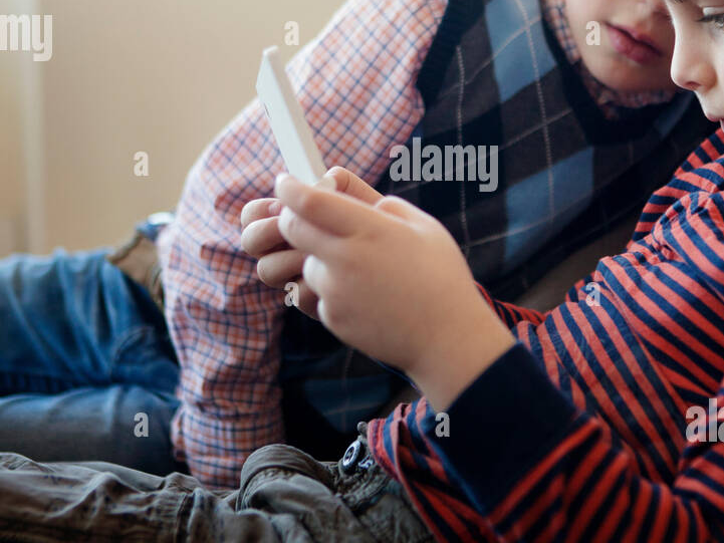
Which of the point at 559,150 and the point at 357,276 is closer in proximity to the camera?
the point at 357,276

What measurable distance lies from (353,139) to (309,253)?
444 millimetres

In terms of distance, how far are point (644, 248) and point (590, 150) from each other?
0.28 m

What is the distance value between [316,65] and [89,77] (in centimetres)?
126

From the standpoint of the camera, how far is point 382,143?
1.03m

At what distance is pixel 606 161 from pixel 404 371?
1.76 ft

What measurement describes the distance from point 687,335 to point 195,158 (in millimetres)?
1693

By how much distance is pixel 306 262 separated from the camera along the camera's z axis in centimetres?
61

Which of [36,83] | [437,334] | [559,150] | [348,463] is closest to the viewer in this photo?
[437,334]

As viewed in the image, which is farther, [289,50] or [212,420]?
[289,50]

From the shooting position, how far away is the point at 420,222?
61 cm

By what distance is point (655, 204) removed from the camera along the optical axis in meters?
0.88

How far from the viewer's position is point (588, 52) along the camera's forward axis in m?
1.03

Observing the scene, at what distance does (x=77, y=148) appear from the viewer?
7.28ft

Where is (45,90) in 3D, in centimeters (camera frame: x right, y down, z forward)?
(-64, -37, 217)

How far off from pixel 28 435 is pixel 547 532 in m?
0.68

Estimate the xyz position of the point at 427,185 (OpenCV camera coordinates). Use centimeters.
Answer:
(7, -9, 106)

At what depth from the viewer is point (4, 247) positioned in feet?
7.87

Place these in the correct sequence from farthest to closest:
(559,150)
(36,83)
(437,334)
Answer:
(36,83) > (559,150) > (437,334)

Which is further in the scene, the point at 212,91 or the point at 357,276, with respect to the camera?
the point at 212,91

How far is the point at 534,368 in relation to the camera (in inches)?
22.7

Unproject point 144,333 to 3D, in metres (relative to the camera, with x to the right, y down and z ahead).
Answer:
(-0.25, 0.07, 1.24)

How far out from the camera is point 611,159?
1.07 m
